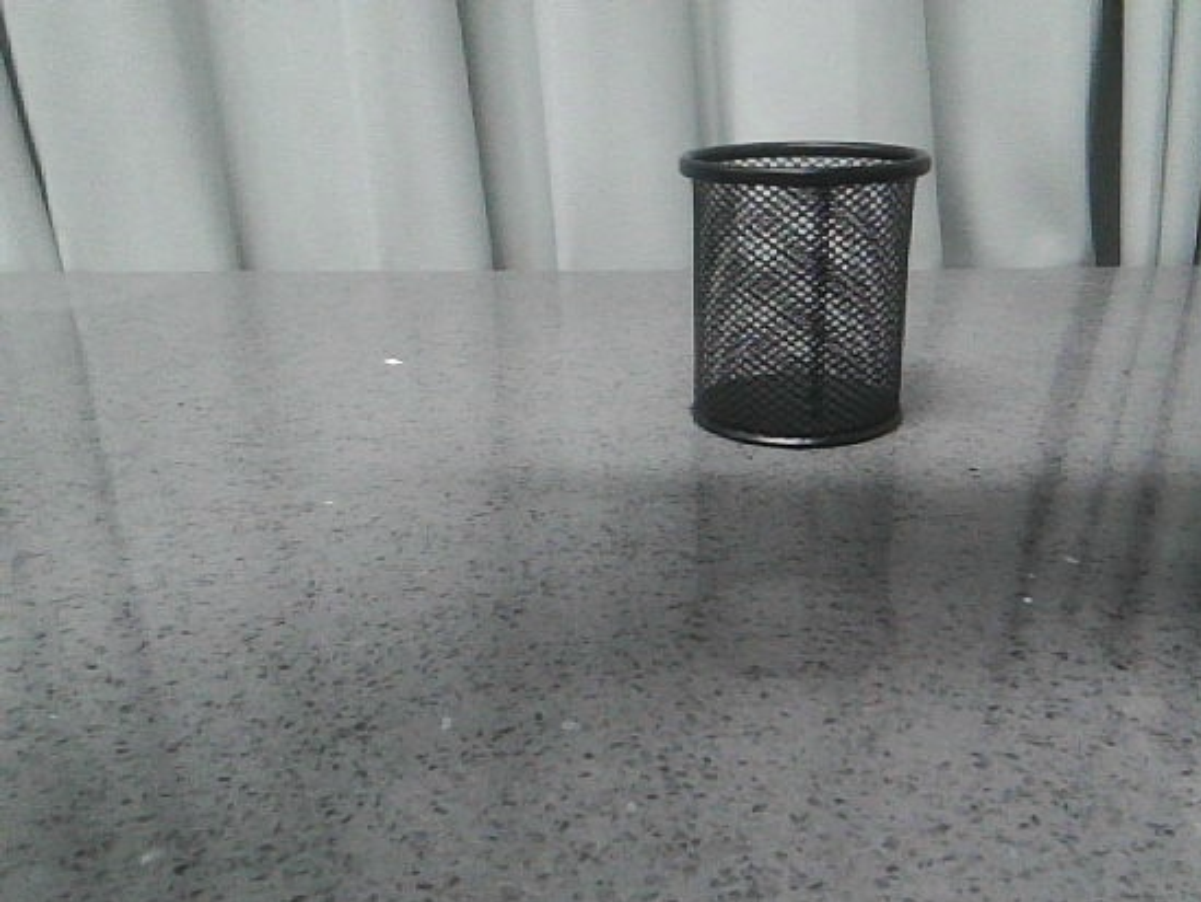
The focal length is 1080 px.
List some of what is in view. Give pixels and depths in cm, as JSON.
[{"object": "pale grey curtain", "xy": [136, 134], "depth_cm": 63.7}, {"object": "black mesh pen bucket", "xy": [812, 360], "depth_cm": 37.1}]
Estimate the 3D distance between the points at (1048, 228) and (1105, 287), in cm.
12.9
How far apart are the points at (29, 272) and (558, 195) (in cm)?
33.3
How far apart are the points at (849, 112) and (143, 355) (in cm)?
46.6
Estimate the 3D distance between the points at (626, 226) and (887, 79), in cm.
17.5
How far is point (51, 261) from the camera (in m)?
0.667
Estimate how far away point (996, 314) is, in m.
0.720
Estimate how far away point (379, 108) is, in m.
0.629
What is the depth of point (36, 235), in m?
0.658
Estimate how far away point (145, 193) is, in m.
0.650
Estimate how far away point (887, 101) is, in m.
0.627
